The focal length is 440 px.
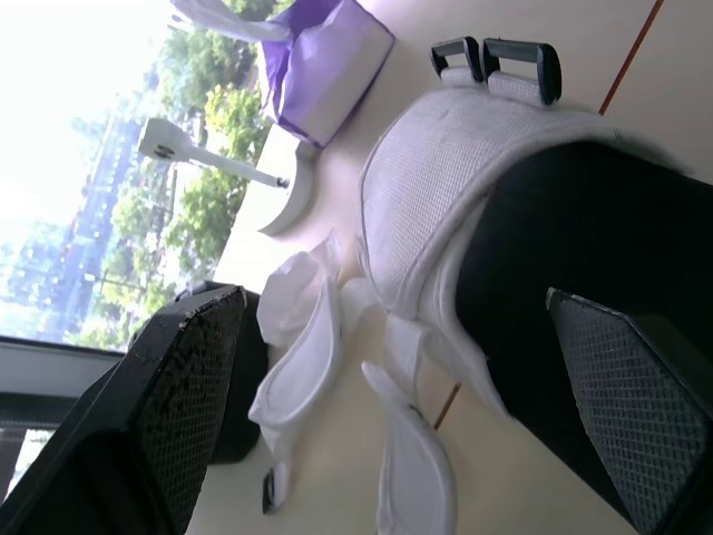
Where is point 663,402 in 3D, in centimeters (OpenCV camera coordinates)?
(4.5, 2.0, 6.4)

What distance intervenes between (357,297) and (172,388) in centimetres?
18.2

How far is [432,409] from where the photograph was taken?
0.584 ft

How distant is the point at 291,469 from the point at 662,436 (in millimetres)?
247

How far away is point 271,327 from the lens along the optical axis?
0.31 meters

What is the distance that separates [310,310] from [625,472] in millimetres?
244

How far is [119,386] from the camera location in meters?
0.06

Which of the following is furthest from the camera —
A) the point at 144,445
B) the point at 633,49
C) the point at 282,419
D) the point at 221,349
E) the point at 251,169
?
the point at 251,169

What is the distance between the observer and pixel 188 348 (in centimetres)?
6.9

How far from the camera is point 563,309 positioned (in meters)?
0.10

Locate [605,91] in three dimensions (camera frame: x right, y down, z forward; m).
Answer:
(0.087, -0.062, 0.152)

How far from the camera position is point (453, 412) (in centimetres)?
16.7

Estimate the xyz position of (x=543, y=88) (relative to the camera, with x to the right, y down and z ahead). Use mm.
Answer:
(58, -56, 136)

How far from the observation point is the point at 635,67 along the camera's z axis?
14.9 cm

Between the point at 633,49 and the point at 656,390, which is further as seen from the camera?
the point at 633,49

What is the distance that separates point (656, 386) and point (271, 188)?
373mm

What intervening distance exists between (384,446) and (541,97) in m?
0.15

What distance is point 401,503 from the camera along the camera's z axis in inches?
6.81

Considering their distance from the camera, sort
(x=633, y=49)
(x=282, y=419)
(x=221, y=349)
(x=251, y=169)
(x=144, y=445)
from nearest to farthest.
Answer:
(x=144, y=445)
(x=221, y=349)
(x=633, y=49)
(x=282, y=419)
(x=251, y=169)

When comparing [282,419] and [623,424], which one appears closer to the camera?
[623,424]

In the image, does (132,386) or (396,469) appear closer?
(132,386)

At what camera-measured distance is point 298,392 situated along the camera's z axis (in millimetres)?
267

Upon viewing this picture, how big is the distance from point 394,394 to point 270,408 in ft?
0.43
